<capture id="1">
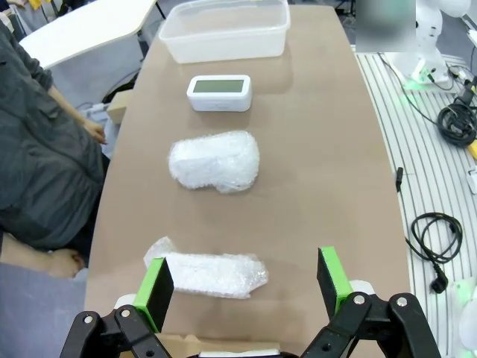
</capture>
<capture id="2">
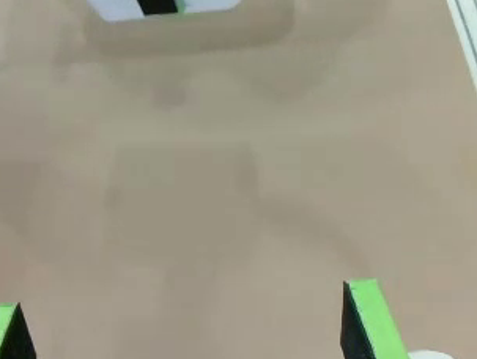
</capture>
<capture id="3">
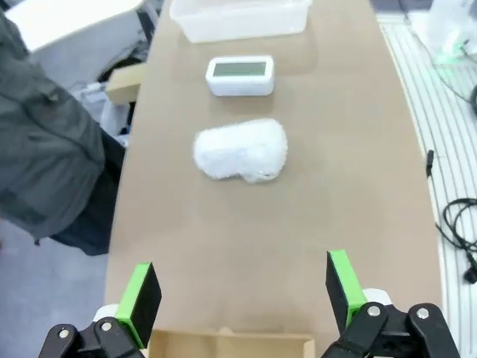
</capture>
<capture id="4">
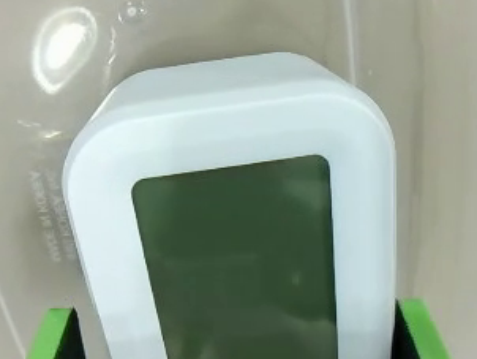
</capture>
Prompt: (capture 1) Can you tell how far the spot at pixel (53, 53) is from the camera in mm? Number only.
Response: 923

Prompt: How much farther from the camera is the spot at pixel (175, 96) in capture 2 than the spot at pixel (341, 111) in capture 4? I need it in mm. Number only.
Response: 478

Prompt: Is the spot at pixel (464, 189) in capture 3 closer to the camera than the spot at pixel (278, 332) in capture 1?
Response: Nope

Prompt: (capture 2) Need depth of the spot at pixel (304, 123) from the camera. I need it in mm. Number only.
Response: 562

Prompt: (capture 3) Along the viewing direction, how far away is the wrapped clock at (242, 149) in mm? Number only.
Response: 493

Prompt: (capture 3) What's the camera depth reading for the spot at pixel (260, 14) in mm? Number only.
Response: 617

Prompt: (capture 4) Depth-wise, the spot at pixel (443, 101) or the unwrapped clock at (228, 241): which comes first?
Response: unwrapped clock at (228, 241)

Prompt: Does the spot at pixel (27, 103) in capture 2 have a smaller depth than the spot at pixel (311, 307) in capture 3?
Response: Nope

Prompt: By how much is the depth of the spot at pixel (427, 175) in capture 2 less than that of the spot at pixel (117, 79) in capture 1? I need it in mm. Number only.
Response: 1623

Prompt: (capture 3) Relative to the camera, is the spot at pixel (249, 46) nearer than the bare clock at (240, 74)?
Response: Nope

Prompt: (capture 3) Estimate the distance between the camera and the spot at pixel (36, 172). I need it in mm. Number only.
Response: 507

